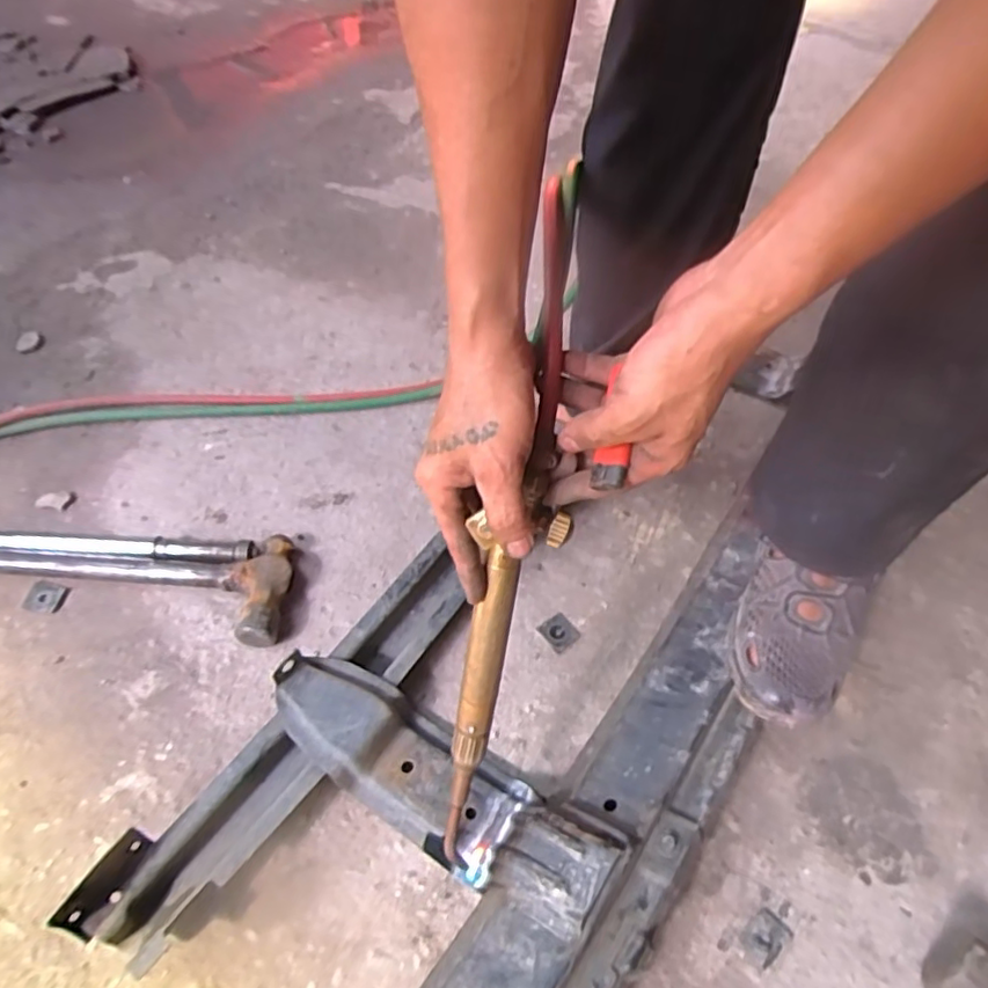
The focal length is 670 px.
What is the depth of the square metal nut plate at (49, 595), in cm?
69.1
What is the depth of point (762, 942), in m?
0.561
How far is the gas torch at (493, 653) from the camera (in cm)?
45.8
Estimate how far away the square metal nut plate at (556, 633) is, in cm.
70.5
